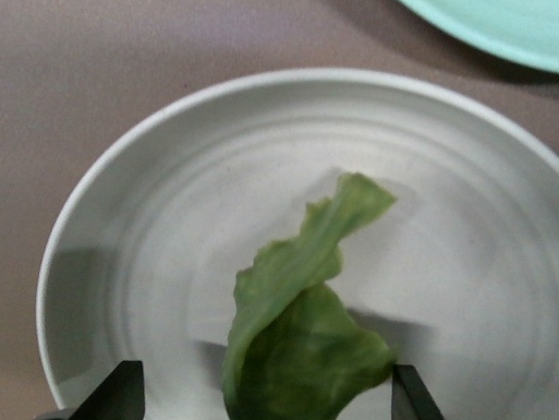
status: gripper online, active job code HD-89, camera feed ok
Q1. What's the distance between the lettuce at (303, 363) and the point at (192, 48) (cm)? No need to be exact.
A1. about 11 cm

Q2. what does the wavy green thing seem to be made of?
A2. it looks like a leafy vegetable, or an imitation of one.

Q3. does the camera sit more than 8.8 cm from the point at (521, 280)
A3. yes

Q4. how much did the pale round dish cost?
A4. i can't tell what it cost from a photo.

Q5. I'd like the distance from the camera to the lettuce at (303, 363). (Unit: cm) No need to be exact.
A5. about 13 cm

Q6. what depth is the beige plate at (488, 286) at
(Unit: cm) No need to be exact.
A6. about 14 cm

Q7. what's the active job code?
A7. the active job code is HD-89.

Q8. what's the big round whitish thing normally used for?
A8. it's a plate, normally used for serving or holding food.

